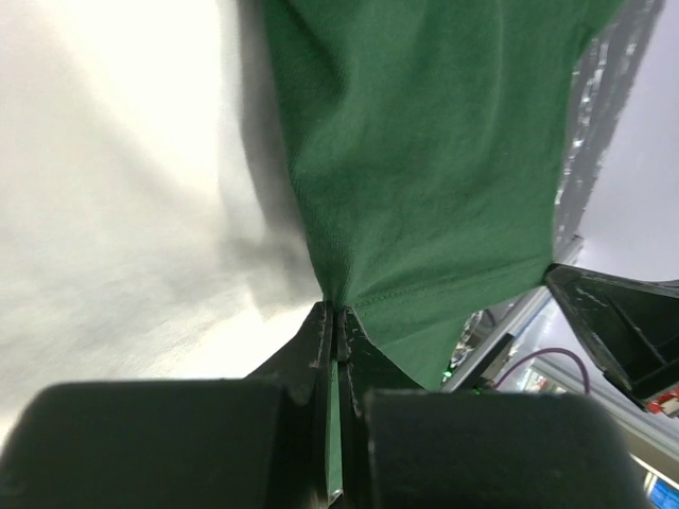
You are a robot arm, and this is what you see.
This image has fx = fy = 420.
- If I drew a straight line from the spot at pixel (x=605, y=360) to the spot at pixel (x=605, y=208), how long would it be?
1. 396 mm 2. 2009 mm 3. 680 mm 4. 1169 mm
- 1. 396 mm
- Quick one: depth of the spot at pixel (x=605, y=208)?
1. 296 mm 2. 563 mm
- 2. 563 mm
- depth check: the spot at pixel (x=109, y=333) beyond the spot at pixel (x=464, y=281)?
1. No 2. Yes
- 1. No
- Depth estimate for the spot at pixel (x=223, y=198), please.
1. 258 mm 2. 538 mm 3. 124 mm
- 3. 124 mm
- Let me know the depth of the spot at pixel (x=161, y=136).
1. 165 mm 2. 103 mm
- 2. 103 mm
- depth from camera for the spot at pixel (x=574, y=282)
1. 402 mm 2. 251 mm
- 2. 251 mm
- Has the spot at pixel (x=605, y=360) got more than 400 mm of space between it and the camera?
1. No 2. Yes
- 1. No
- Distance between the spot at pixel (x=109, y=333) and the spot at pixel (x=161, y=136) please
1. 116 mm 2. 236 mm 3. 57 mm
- 3. 57 mm
